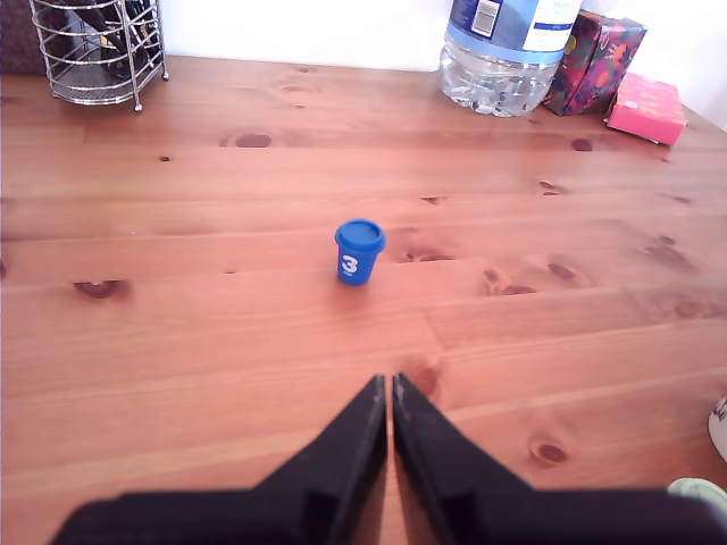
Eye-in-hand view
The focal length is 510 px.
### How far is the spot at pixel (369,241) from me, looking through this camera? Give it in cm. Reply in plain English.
The distance from the camera to the spot at pixel (369,241) is 32.5cm.

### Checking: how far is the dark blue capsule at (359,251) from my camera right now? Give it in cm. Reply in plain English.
From the viewpoint of this photo, the dark blue capsule at (359,251) is 32.4cm away.

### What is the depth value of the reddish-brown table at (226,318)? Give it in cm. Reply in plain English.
Along the camera's viewing axis, the reddish-brown table at (226,318) is 31.6cm out.

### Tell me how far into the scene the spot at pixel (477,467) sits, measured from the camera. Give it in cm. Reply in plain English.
Judging by eye, the spot at pixel (477,467) is 8.2cm from the camera.

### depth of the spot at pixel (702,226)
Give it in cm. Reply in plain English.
Looking through the camera, the spot at pixel (702,226) is about 50.3cm away.

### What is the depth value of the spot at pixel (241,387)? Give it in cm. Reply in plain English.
From the viewpoint of this photo, the spot at pixel (241,387) is 28.5cm away.

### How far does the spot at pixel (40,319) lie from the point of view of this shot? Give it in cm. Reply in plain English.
Looking through the camera, the spot at pixel (40,319) is about 29.0cm away.

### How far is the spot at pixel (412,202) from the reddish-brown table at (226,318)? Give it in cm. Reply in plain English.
In the real scene, the spot at pixel (412,202) and the reddish-brown table at (226,318) are separated by 19.7cm, point to point.

